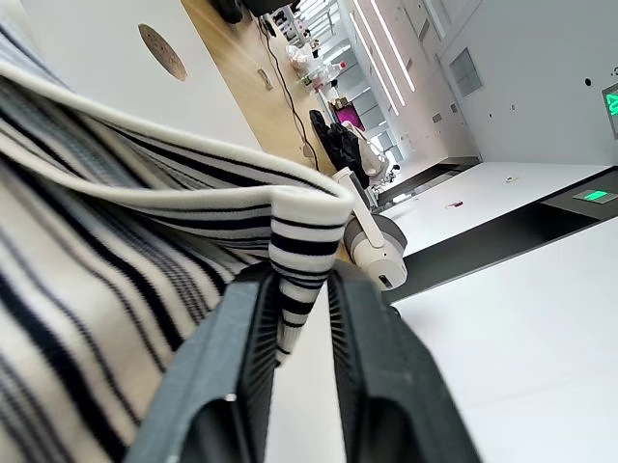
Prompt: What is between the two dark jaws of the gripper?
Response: A striped cloth

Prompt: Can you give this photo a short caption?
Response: Gripper pinching a striped cloth

Prompt: Estimate depth: pixel (357, 238).
Response: Around 55.7 centimeters.

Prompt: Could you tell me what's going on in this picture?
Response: A dark two-jawed gripper holds a fold of white and black striped cloth above a white surface, with a cluttered, brightly lit room tilted in the background.

Prompt: Compute the depth of the point at (301, 264) in camera coordinates.
Response: Around 8.0 centimeters.

